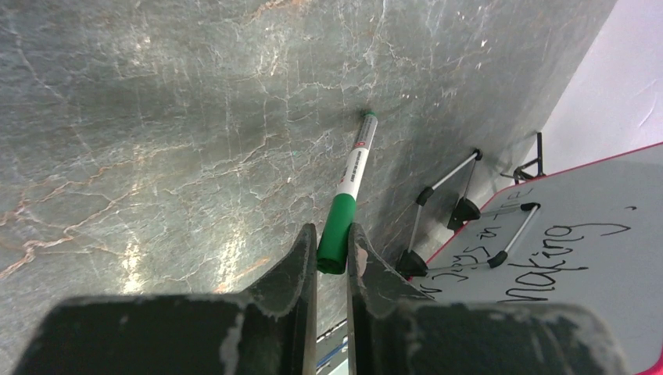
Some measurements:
the marker located at (x=348, y=183) distance from fingertips - 1in.
